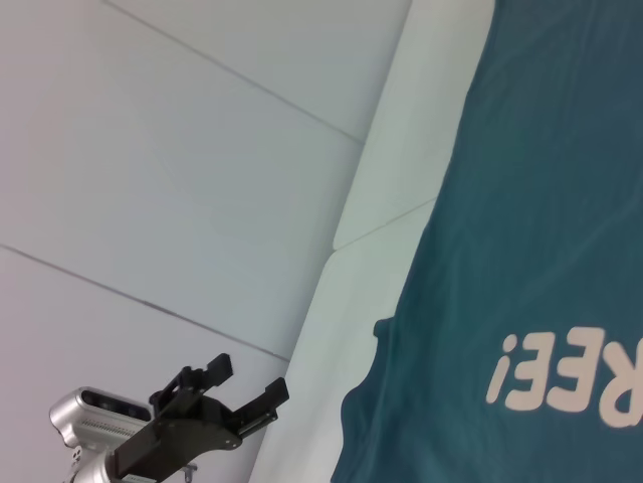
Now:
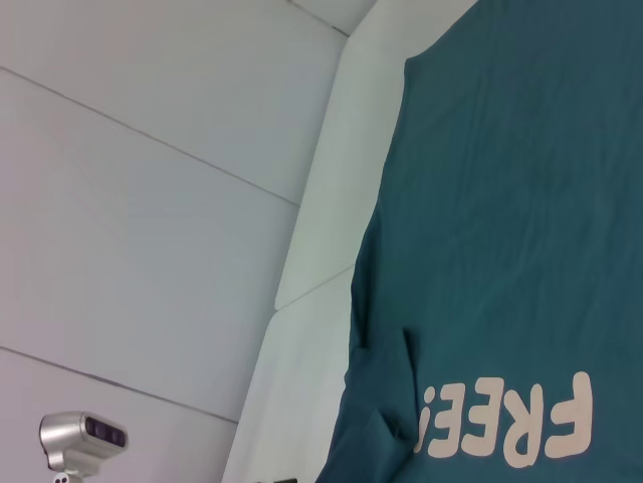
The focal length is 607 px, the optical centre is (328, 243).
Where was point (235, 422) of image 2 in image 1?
[287, 359]
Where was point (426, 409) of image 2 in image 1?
[505, 358]
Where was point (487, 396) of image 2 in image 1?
[582, 348]
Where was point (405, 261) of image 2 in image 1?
[485, 200]
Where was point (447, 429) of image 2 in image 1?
[530, 380]
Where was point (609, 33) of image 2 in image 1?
out of view
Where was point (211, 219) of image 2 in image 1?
[271, 152]
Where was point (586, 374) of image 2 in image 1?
out of view
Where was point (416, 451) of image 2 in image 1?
[490, 401]
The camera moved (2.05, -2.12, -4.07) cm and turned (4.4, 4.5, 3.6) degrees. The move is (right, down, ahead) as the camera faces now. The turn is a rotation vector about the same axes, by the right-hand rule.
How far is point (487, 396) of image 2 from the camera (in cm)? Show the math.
In image 1: (582, 348)
Lens distortion: small
Without the rotation = (582, 348) rotated by (-4.4, -4.5, -3.6) degrees = (538, 378)
Disparity in x = 538 - 487 = 51 px
Pixels from centre = 538 - 328 = 210 px
Depth = (focal length × move right - pixels from centre × move ahead) / disparity = (607 × 2.05 - 210 × (-4.07)) / 51 = (1244.35 - (-854.7)) / 51 = 2099.05 / 51 = 41.2 cm
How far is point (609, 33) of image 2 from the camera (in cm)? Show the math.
In image 1: out of view, so can't triangulate
Depth by eye ≈ 45.7 cm
